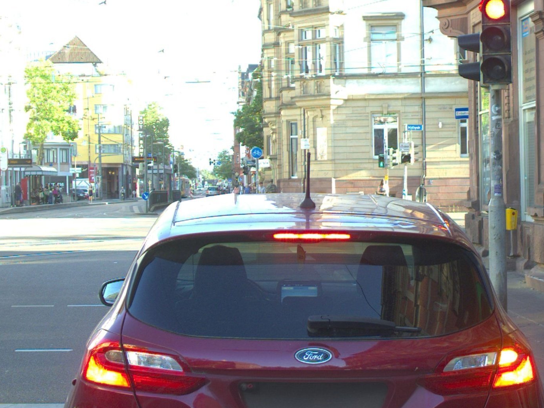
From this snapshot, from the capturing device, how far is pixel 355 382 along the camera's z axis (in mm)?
4151

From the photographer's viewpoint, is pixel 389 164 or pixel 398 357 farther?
pixel 389 164

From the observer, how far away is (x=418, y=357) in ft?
13.7

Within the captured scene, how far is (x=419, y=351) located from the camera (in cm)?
411

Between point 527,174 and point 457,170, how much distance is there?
4270cm

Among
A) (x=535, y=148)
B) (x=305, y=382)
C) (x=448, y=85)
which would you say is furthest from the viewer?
(x=448, y=85)

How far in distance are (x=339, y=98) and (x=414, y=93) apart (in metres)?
3.53

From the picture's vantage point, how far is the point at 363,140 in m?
62.7

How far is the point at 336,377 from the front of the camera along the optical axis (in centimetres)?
413

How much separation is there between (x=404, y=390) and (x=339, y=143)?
193 ft

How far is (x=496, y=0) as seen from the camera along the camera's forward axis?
22601 millimetres

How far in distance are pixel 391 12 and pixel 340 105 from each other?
488cm

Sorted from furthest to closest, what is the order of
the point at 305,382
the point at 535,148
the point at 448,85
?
the point at 448,85
the point at 535,148
the point at 305,382

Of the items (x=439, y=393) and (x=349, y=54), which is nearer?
(x=439, y=393)

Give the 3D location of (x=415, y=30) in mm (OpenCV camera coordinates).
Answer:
(6615, -7963, 62321)

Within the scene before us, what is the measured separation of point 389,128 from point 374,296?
5899 cm

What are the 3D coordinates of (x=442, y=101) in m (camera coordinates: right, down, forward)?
(7.84, -4.70, 62.19)

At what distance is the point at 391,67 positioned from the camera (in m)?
63.0

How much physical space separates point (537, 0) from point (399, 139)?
43.8 meters

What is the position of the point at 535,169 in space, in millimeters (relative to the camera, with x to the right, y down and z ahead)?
(3852, -495, 19643)

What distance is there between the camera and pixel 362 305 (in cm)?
420

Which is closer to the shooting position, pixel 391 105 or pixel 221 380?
pixel 221 380

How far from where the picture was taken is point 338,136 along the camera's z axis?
6305 centimetres
